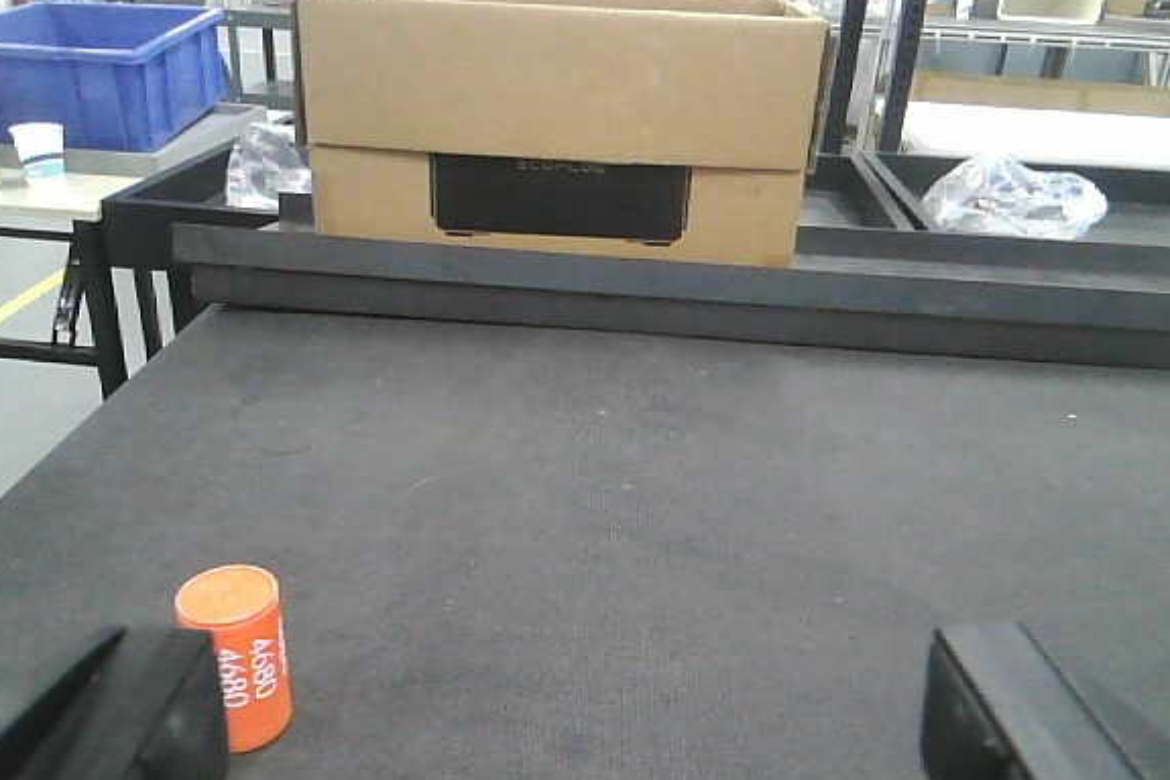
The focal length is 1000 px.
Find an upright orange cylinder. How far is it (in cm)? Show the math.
Location: (235, 654)
Opposite edges: (213, 568), (282, 731)
Span in the image = sqrt((282 - 213)^2 + (731 - 568)^2) = 177 px
True span: about 8.4 cm
Distance = focal length * true span / span in the image = 1000 * 8.4 / 177 = 47.5 cm
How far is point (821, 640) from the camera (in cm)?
56.1
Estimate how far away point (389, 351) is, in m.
0.90
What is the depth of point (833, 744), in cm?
48.8
